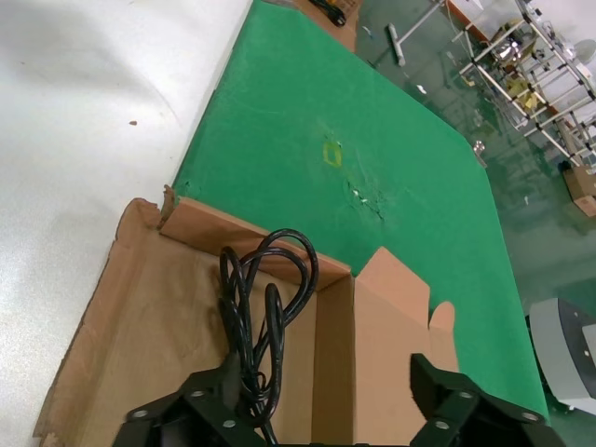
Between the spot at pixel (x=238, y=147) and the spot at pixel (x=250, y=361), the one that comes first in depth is the spot at pixel (x=250, y=361).
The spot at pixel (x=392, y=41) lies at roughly 310.6 centimetres from the camera.
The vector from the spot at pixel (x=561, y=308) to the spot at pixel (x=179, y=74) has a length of 222.7 centimetres.
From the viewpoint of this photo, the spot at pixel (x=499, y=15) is 413.0 centimetres away.
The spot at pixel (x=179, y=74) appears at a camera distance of 42.1 centimetres.
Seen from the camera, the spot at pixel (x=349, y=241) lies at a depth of 45.3 centimetres.
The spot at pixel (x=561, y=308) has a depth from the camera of 191.8 centimetres.
